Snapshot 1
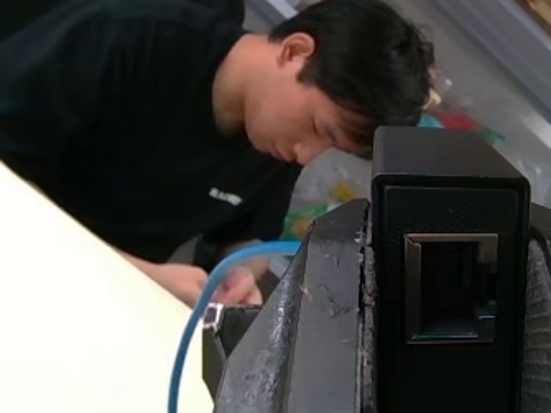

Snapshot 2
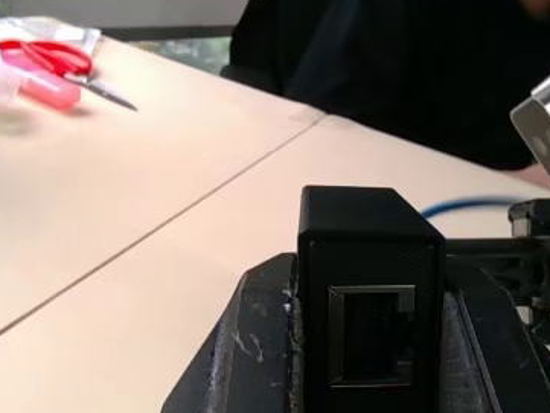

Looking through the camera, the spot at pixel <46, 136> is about 43.9 cm away.
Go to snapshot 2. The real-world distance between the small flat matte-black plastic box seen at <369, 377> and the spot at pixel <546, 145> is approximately 19.2 cm.
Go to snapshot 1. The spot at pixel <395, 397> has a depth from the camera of 8.1 cm.
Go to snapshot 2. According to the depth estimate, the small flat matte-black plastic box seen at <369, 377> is 8.0 cm from the camera.
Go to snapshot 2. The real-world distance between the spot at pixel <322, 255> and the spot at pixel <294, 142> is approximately 47.6 cm.
